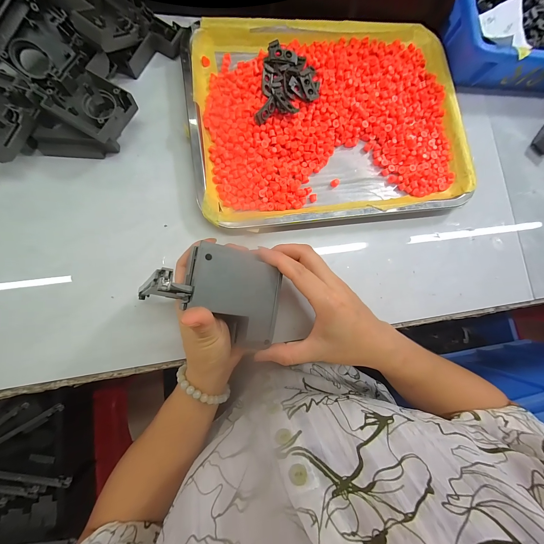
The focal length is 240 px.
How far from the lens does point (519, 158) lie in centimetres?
35.0

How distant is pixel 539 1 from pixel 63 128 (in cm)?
61.7

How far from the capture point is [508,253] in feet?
1.088

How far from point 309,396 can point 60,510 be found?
456 millimetres

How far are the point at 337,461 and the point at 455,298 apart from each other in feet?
0.839

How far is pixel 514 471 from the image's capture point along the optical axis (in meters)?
0.169

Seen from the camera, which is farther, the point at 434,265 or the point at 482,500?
the point at 434,265

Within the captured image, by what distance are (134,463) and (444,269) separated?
0.418 m

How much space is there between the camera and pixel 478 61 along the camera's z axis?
12.05 inches

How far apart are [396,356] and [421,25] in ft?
1.441

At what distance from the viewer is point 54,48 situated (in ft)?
0.844

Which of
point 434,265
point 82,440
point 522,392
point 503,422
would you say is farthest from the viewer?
point 522,392

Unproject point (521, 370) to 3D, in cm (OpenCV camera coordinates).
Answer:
(56.8, 22.3, 54.5)

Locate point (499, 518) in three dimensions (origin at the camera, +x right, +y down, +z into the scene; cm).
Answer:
(13.2, 14.2, 13.9)

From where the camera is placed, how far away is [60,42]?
257mm

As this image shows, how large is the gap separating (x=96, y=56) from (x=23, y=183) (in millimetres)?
153

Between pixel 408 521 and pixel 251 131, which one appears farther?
pixel 251 131

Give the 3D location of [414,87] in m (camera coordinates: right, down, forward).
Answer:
(0.192, -0.249, 0.323)

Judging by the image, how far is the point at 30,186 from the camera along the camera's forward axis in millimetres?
258

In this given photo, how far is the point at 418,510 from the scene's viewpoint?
15.1cm

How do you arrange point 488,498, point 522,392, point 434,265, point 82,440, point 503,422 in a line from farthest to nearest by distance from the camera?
point 522,392, point 82,440, point 434,265, point 503,422, point 488,498

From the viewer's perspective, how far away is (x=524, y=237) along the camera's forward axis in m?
0.338

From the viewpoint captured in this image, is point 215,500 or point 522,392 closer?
point 215,500
